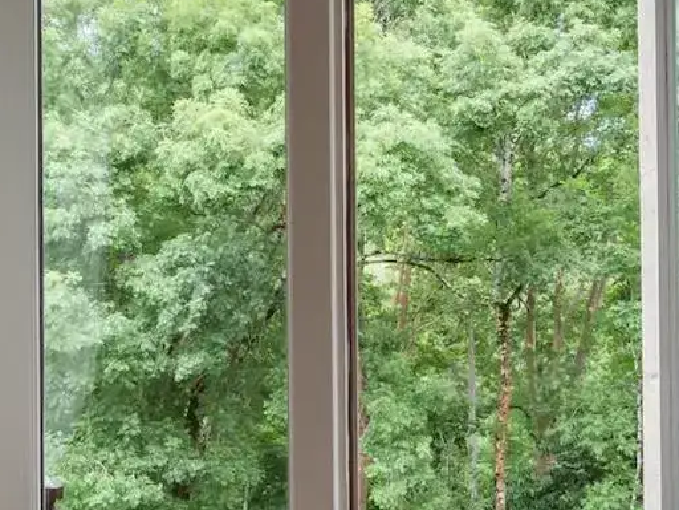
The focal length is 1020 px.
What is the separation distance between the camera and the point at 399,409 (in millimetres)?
4898

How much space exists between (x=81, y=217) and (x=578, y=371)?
3394 mm

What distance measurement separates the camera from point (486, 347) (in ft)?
16.2

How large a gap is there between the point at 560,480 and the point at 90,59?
359cm

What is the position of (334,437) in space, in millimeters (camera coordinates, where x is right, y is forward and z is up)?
(-7, 1926, -347)

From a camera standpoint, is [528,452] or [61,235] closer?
[61,235]

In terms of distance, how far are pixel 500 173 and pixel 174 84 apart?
3.25 meters

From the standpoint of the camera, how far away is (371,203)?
16.3 feet

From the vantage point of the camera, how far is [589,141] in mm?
5063

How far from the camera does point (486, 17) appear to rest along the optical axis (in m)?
5.12

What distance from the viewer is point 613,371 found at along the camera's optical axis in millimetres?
4914

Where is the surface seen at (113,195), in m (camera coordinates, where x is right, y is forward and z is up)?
(-0.43, 2.03, 0.11)

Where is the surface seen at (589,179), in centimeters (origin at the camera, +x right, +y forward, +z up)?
(124, 504, 37)

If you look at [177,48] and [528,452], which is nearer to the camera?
[177,48]

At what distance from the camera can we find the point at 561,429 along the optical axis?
4.90 metres

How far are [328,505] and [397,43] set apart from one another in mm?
3492

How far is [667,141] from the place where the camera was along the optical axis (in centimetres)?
177

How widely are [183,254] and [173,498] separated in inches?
18.4

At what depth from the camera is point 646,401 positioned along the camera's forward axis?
6.80 ft

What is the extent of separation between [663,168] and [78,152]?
1.10 meters

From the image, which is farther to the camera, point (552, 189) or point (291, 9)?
point (552, 189)
